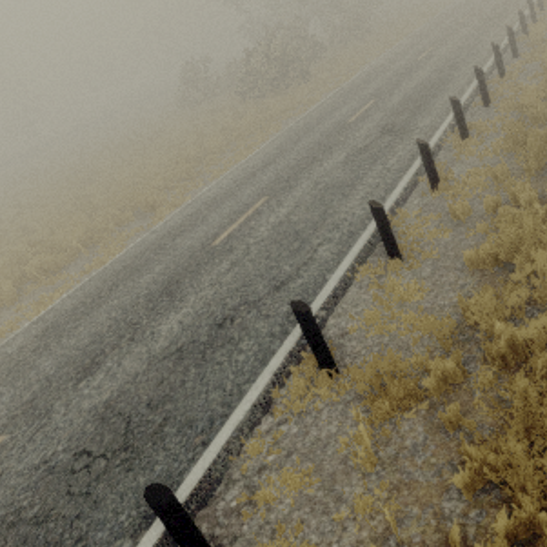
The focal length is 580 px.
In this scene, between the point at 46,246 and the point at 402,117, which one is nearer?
the point at 402,117

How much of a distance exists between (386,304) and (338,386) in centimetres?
151

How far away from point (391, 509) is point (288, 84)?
2836 centimetres

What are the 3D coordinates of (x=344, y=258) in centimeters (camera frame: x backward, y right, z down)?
(-929, 118, -24)

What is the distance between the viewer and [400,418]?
18.9 ft

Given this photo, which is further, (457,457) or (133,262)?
(133,262)

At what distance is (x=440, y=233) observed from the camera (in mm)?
8896

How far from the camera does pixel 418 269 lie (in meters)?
8.29

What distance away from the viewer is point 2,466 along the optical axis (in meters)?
7.88

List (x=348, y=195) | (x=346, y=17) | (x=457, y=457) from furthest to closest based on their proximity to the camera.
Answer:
(x=346, y=17) > (x=348, y=195) > (x=457, y=457)

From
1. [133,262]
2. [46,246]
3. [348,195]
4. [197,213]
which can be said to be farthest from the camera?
[46,246]

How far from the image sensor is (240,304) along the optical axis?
9.24 meters

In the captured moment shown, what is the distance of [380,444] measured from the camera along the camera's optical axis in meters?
5.62

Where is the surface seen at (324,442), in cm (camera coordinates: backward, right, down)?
(-601, 56, 173)

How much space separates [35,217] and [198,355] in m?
18.4

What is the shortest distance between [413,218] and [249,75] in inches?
916

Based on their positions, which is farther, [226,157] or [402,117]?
[226,157]

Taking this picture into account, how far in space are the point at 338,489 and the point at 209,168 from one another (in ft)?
55.0

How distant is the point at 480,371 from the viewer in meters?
5.86

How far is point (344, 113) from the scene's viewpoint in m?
18.8

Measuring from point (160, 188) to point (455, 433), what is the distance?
1662 cm

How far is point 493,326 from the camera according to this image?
6144mm
